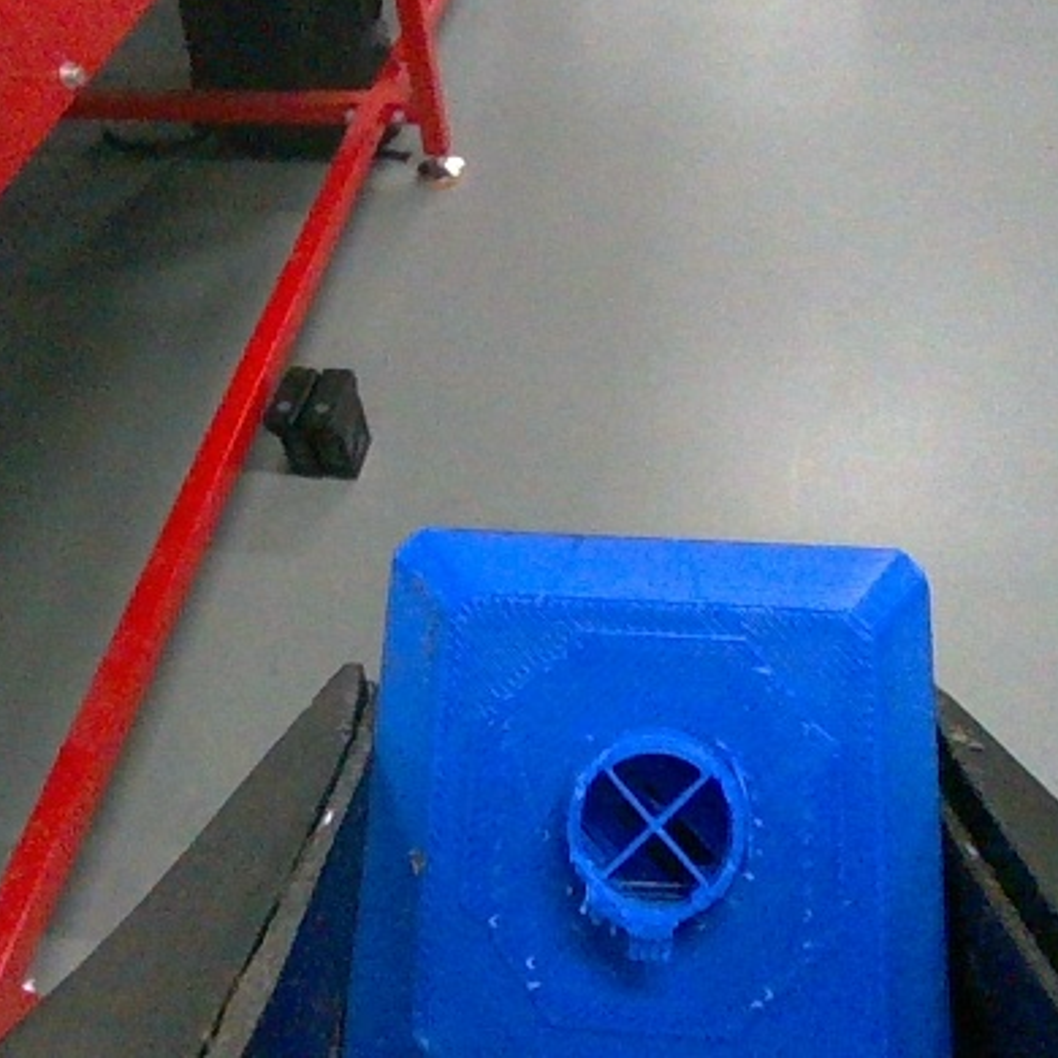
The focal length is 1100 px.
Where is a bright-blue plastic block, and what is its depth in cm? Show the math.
Location: (655, 842)
Opposite edges: (373, 794), (937, 794)
Size in the image = 937 - 373 = 564 px
Actual size ~ 4.1 cm
Distance from the camera = focal length * actual size / size in the image = 1100 * 4.1 / 564 = 8.0 cm
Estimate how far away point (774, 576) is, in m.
0.08
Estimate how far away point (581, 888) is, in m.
0.08
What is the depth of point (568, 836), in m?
0.08
